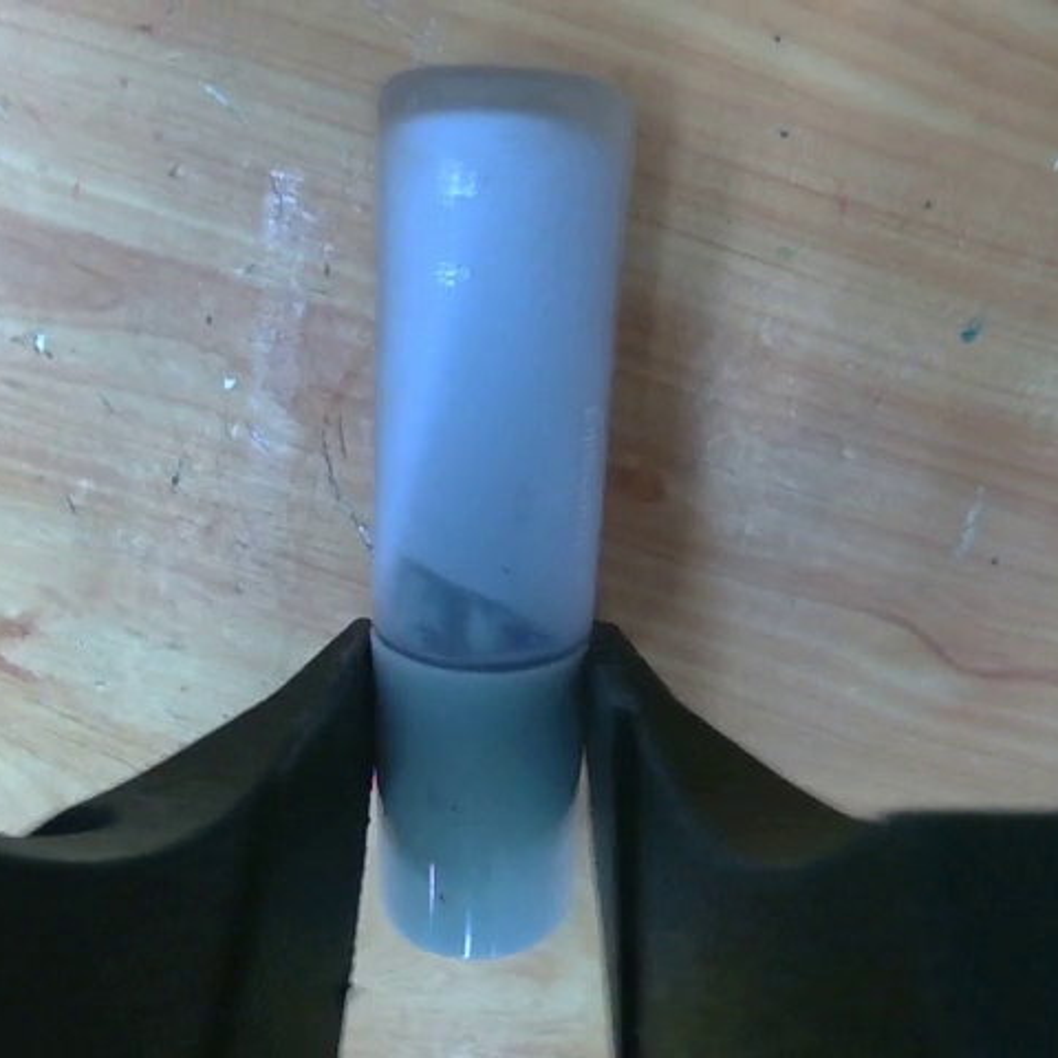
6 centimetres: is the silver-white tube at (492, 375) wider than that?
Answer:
No
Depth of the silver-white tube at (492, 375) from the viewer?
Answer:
4.3 inches
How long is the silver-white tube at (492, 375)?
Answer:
4.5 inches
